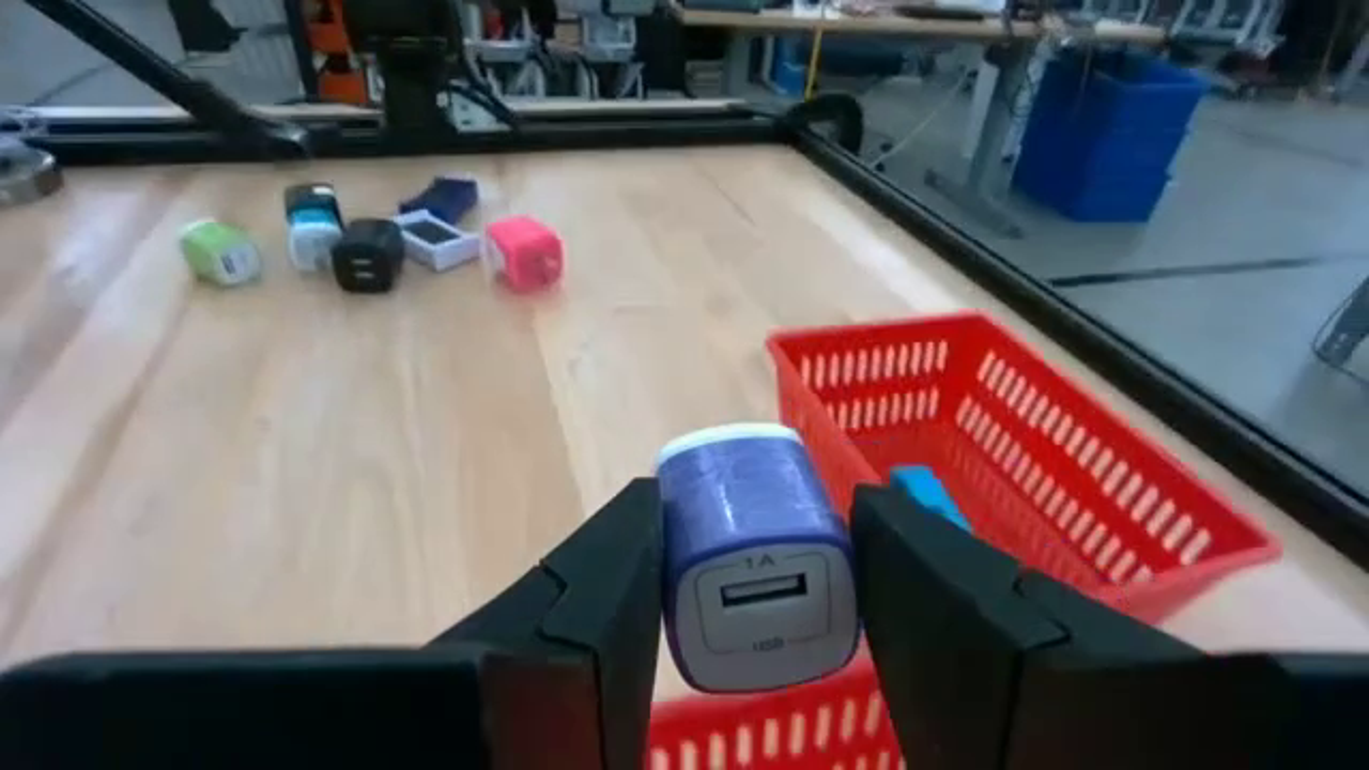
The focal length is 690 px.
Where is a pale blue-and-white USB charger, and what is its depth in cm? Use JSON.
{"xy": [745, 544], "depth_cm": 9.4}
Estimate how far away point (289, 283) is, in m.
0.42
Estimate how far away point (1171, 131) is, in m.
2.86
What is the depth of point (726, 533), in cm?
9.5
